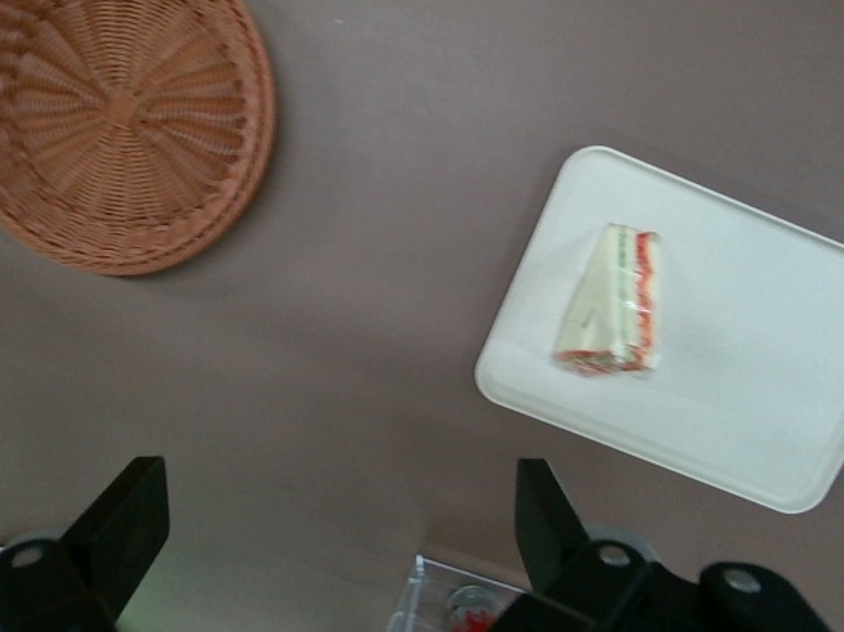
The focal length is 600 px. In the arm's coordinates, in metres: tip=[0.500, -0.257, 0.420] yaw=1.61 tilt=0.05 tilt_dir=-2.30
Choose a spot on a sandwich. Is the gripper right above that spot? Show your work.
Sandwich: pixel (613, 302)
Going straight down, the gripper lands at: (390, 273)
Error right in the picture ≈ 0.188 m
Error up in the picture ≈ -0.017 m
Picture right, in the arm's axes = (cos(yaw), sin(yaw)) = (cos(1.61), sin(1.61)) = (-0.039, 0.999)
Picture up, in the arm's axes = (-sin(yaw), cos(yaw)) = (-0.999, -0.039)
Move = error right × picture right + error up × picture up = 0.188 × (-0.039, 0.999) + (-0.017) × (-0.999, -0.039) = (0.010, 0.188) m
Goal = tip + move = (0.500, -0.257) + (0.010, 0.188) = (0.510, -0.069) m
Distance to move = √(0.010² + 0.188²) = 0.188 m
Lined up (within 0.02 m)? 0.188 ≥ 0.02, so no
